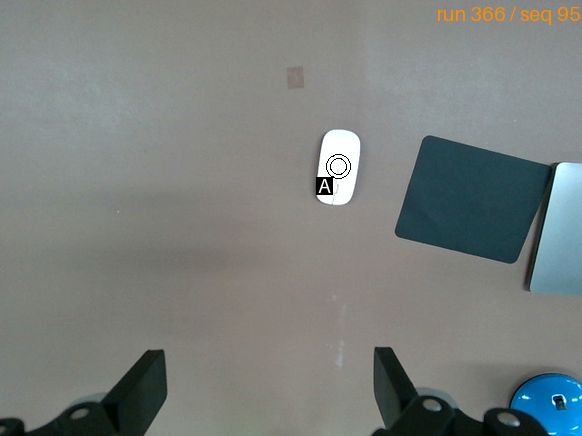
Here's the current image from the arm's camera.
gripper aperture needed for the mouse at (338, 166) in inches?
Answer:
2.3 inches wide.
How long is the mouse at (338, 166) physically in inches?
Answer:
It's about 4.4 inches long.
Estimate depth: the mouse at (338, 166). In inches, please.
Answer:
Maybe 20.6 inches.
